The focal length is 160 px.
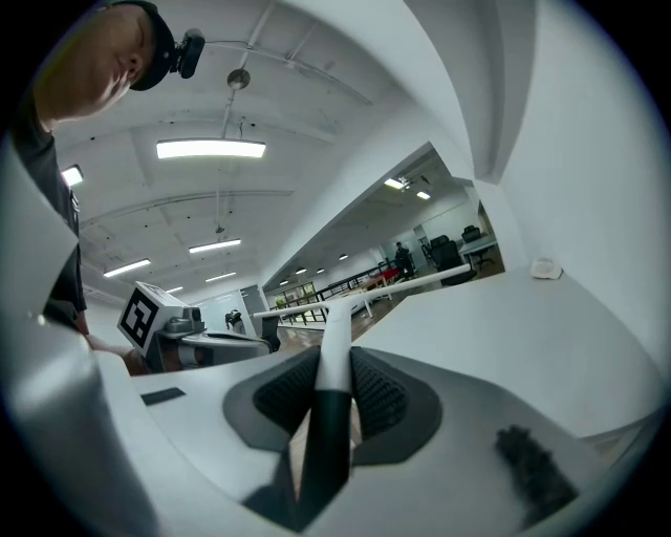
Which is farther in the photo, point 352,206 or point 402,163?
point 352,206

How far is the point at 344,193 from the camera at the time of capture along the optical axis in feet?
7.96

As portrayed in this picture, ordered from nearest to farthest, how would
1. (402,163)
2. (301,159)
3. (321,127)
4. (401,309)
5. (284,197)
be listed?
(401,309) → (402,163) → (321,127) → (301,159) → (284,197)

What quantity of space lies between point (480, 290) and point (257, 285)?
19.604 ft

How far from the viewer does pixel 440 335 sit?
49.8cm

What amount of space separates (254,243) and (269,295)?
1.99 meters

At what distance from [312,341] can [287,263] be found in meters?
2.44

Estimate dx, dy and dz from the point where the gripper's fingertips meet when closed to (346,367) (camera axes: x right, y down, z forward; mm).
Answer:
(12, 11, -14)

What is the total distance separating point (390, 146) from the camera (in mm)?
1660

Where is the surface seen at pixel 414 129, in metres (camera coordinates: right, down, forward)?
(0.885, -1.623, 1.375)

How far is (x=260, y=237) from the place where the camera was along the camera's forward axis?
5.14 meters

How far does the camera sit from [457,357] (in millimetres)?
347

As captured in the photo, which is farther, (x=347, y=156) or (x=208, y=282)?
(x=208, y=282)

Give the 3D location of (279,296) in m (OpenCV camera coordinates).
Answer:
(-1.966, 0.900, 5.079)

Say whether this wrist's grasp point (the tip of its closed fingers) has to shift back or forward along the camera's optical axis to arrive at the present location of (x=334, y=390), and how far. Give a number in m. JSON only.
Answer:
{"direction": "back", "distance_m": 0.027}

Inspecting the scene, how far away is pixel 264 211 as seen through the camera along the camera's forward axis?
381.0cm

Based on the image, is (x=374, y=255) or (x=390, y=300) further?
(x=374, y=255)

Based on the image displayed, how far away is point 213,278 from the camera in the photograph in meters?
4.92

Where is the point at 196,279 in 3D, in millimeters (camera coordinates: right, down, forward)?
(-5326, 380, 4791)

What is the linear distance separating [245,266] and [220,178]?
3879 mm

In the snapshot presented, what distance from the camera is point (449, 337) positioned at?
45.7cm

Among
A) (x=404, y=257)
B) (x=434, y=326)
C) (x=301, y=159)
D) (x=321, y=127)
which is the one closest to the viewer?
(x=434, y=326)

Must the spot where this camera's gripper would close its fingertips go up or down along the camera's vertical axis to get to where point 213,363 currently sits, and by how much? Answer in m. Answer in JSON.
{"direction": "down", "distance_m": 0.060}

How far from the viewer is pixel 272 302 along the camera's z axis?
16.455 feet

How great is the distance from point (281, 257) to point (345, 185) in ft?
10.50

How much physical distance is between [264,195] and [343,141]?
210.1 cm

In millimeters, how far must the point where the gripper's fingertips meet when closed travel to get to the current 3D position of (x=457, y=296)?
935
